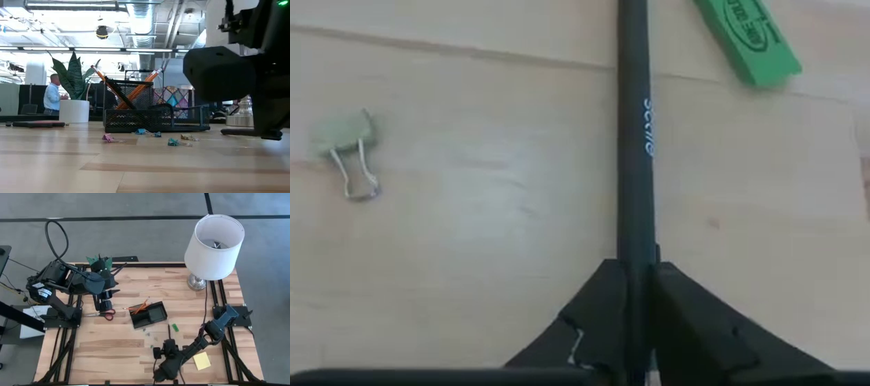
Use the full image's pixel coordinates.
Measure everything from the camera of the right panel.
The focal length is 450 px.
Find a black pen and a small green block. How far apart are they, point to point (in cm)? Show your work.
Black pen: pixel (633, 115), depth ≈ 13.4 cm
Small green block: pixel (743, 9), depth ≈ 15.5 cm
Gap in the image plane ≈ 5.7 cm
Depth gap = 15.5 - 13.4 = 2.1 cm
Straight-line distance = sqrt(gap in the image plane^2 + depth gap^2) = sqrt(5.7^2 + 2.1^2) = 6.1 cm
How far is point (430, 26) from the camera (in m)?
0.143
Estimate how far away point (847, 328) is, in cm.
12.8
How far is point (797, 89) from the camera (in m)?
0.154
